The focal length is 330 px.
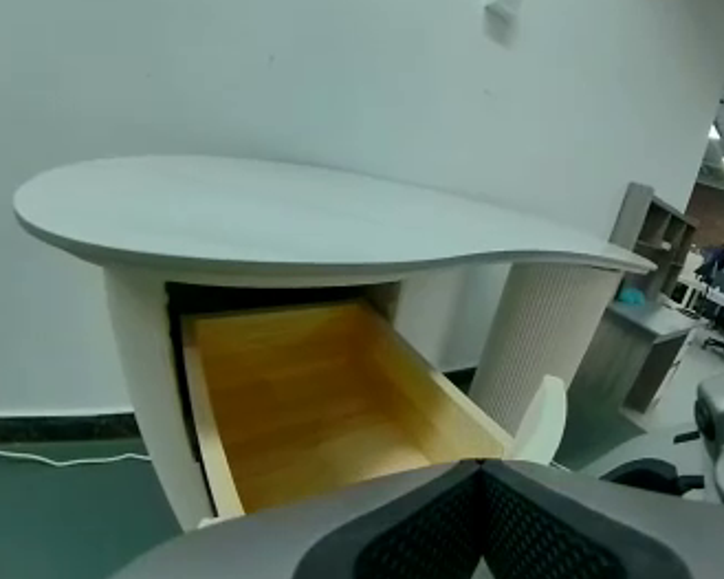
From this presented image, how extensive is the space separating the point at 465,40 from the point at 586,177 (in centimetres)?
73.9

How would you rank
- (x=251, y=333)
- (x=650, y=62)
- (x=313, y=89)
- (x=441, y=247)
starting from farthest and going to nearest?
1. (x=650, y=62)
2. (x=313, y=89)
3. (x=251, y=333)
4. (x=441, y=247)

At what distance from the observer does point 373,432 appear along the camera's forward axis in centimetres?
37.7

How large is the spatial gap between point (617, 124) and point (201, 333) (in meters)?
1.541

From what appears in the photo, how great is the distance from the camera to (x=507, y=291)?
0.819 m

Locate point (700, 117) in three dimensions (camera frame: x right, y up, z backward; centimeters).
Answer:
(192.0, 110.6, -117.5)

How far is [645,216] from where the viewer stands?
119.6 cm

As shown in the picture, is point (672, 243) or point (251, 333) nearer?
point (251, 333)

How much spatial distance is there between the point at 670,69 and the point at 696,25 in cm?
43.6

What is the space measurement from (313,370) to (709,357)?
4.083 m

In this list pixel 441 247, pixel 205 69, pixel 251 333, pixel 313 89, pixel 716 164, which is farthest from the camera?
pixel 716 164

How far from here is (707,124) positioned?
48.19 inches

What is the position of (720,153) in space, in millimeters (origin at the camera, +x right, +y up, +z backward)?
(4587, 1987, -2559)

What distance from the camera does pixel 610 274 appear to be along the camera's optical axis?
0.651 metres

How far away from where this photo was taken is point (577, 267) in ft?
2.133

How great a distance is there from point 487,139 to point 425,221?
67.1cm

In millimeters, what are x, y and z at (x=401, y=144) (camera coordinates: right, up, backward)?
(88, 377, -828)

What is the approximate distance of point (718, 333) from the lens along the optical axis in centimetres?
250.8

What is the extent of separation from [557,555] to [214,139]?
83.6 cm

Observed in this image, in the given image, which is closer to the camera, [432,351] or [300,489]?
[300,489]

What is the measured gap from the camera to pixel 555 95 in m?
0.885

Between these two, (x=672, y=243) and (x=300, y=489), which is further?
(x=672, y=243)

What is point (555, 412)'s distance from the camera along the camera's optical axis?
19.9 centimetres
